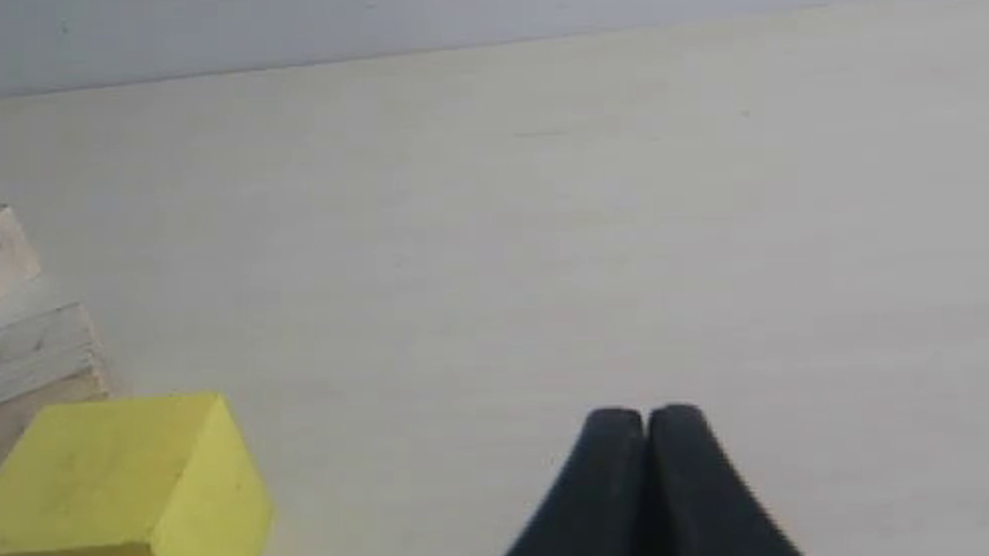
Needed: the hand-frame displacement taking the fingertips to the yellow cube. I need it in millimeters.
Answer: left: 140mm, down: 102mm, forward: 133mm
